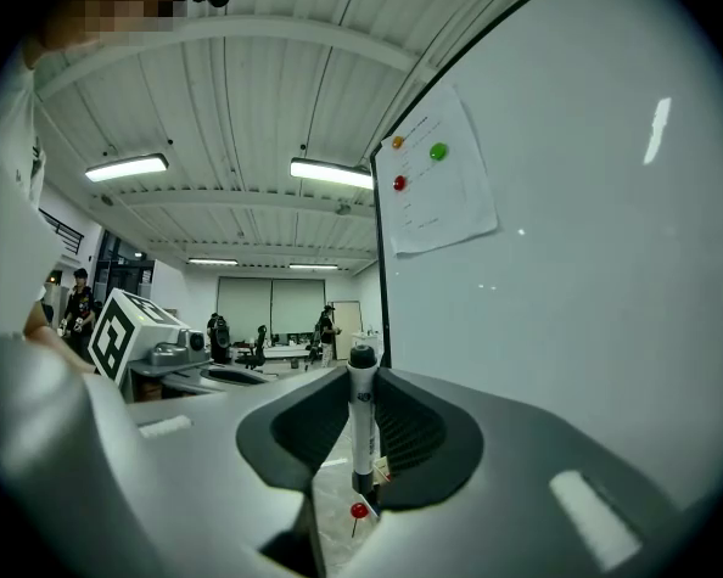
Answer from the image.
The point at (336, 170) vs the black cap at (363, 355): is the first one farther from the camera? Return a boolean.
true

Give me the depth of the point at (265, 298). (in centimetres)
Depth: 437.9 cm.

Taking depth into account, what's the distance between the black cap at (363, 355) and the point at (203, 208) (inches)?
Roughly 132.2 in.

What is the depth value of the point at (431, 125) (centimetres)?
24.5 cm.

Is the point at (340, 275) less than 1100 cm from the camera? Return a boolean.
true

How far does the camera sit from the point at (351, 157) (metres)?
1.653 m, roughly.

